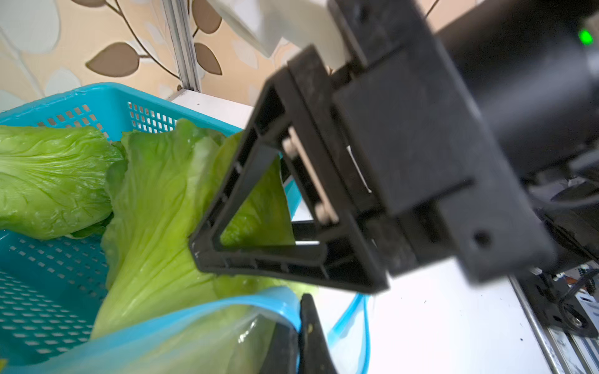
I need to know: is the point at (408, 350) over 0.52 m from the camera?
No

